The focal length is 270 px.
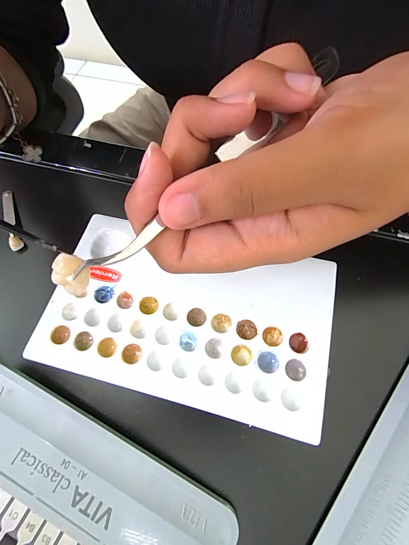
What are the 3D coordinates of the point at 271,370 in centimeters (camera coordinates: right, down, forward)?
(3.3, 4.8, 13.3)

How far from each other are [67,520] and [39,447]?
31 millimetres

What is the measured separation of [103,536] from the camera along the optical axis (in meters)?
0.109

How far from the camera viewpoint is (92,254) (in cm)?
16.4

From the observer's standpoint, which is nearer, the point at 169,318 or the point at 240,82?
the point at 240,82

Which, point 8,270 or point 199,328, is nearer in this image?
point 199,328

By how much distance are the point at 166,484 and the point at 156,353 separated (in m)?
0.056

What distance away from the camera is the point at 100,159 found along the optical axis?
0.205 m

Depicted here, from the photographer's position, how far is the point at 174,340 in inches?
5.55

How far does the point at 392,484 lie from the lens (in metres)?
0.108

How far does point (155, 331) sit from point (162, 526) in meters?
0.081

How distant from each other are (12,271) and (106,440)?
181 millimetres

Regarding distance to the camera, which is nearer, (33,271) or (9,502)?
(9,502)

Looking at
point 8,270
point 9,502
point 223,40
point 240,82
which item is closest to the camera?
point 240,82

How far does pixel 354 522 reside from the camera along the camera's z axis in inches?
4.21

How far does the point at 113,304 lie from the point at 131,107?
1.113 ft

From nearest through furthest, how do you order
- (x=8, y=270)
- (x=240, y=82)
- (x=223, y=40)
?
(x=240, y=82) → (x=223, y=40) → (x=8, y=270)

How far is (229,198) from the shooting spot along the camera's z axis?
77 mm

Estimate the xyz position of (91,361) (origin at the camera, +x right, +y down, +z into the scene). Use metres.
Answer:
(-0.059, 0.046, 0.139)

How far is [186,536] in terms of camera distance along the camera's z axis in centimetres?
11.1

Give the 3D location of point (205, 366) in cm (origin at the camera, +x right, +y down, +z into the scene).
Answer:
(0.1, 4.7, 13.6)

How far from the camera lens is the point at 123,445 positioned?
0.121 metres

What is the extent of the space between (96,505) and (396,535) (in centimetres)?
11.6
